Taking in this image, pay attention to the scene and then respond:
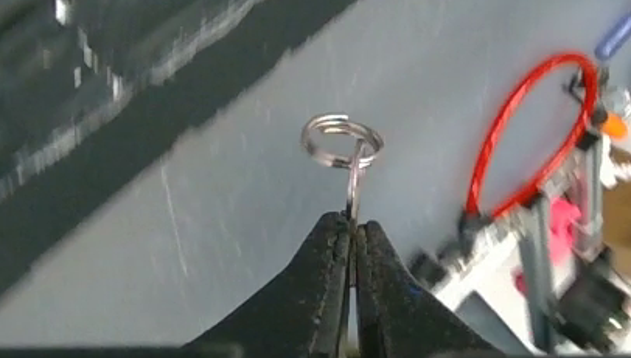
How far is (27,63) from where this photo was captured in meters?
0.343

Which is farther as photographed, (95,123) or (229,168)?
(229,168)

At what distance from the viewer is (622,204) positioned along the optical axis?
210.3 cm

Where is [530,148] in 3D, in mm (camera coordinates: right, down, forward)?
(240, -34, 732)

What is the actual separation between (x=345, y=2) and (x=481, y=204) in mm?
345

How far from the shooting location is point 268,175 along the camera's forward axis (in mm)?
491

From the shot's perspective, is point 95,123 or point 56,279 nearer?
point 95,123

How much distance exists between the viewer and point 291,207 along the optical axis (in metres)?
0.526

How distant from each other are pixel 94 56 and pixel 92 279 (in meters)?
0.149

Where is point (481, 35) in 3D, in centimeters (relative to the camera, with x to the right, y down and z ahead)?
(14.5, -12.6, 57.3)

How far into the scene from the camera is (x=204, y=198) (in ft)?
1.516

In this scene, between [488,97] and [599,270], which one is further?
[599,270]

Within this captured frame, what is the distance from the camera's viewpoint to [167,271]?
47.4 centimetres

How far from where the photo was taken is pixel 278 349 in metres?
0.078

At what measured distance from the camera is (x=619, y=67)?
2.546ft

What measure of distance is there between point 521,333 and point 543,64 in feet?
1.659

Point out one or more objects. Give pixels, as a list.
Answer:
- key (352, 189)

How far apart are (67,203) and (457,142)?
36.9cm
